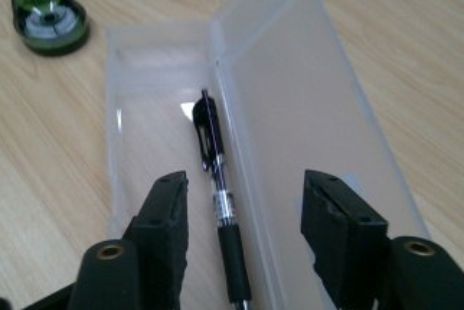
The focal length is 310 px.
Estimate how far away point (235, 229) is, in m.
0.165
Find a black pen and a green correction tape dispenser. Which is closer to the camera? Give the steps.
Black pen: at (203, 110), depth ≈ 19.7 cm
Green correction tape dispenser: at (49, 20), depth ≈ 21.8 cm
Comparison: 19.7 < 21.8
Closer to the camera: black pen
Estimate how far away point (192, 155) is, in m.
0.196
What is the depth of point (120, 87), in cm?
21.5
